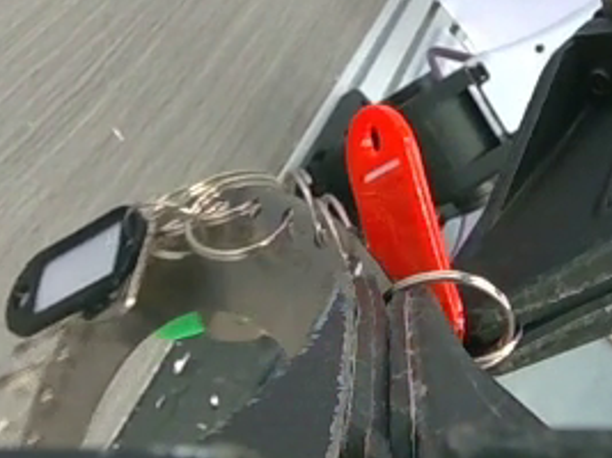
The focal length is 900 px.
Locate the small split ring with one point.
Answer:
(464, 312)

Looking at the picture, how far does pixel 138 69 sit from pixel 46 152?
94 mm

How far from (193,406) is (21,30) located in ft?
0.739

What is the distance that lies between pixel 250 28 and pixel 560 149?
0.483 m

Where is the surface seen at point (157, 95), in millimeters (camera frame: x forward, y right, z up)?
(558, -90, 82)

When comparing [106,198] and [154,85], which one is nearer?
[106,198]

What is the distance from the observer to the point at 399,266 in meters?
0.152

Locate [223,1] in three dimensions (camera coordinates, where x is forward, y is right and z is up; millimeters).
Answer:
(635, -57, 161)

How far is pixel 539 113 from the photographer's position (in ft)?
0.615

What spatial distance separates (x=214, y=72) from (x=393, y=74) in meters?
0.203

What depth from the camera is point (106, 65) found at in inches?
21.24

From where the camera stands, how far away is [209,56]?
23.79 inches

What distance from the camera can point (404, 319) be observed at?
117 millimetres

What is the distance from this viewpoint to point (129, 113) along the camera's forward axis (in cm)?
53.7

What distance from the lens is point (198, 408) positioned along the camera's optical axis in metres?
0.493

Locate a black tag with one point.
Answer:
[76,271]

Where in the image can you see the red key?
(404,202)

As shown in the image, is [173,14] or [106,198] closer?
[106,198]

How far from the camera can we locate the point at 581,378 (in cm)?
77.1

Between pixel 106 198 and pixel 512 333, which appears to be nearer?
pixel 512 333
